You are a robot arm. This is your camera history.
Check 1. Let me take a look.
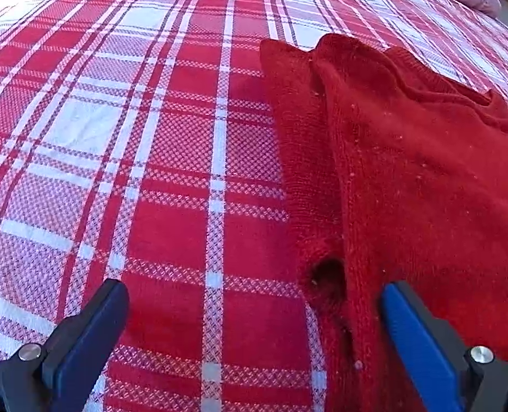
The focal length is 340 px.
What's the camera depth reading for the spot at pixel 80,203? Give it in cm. approx. 14.2 centimetres
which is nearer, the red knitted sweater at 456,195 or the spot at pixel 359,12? the red knitted sweater at 456,195
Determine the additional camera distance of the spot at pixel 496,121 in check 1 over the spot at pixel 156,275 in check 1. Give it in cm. approx. 10.6 centimetres
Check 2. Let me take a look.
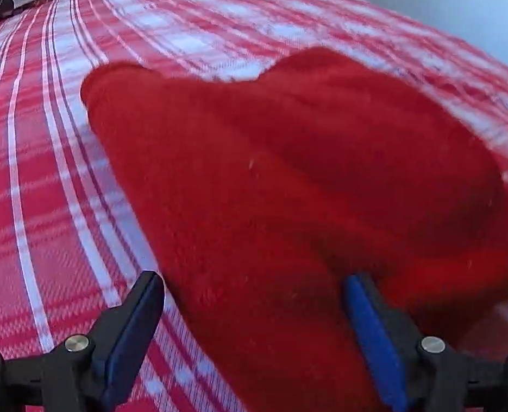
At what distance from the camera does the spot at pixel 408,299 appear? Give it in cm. approx. 10.6 centimetres
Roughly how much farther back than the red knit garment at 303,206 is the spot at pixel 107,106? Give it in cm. approx. 7.1 centimetres
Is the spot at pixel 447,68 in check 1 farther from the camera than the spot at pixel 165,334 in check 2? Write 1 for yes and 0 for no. 1
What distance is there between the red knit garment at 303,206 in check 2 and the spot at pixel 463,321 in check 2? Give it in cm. approx. 7.9 centimetres
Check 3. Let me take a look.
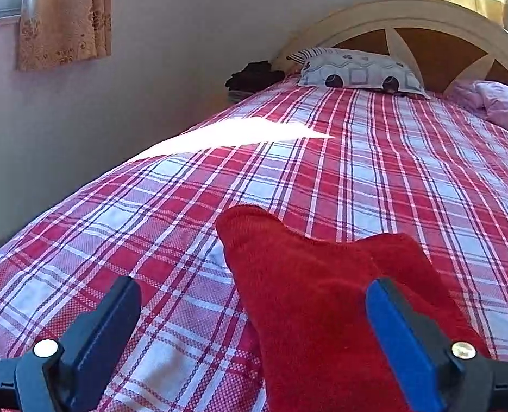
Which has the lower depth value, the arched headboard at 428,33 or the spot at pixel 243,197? the spot at pixel 243,197
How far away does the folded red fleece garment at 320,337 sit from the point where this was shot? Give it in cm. approx. 22.3 centimetres
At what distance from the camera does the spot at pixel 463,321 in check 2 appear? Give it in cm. approx. 10.6 centimetres
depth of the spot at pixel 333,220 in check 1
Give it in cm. approx. 12.7 centimetres
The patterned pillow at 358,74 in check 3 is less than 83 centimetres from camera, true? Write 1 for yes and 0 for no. 0
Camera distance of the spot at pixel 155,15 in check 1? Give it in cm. approx. 27.9 centimetres
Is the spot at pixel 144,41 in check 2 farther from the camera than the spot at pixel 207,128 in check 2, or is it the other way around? the spot at pixel 144,41 in check 2
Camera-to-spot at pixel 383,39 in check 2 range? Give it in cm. approx. 49.5 centimetres
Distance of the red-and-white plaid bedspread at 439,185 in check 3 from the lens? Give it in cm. approx. 57.1 centimetres
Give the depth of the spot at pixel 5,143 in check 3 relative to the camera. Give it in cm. approx. 93.9 centimetres
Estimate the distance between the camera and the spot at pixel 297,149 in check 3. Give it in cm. approx. 65.5 centimetres
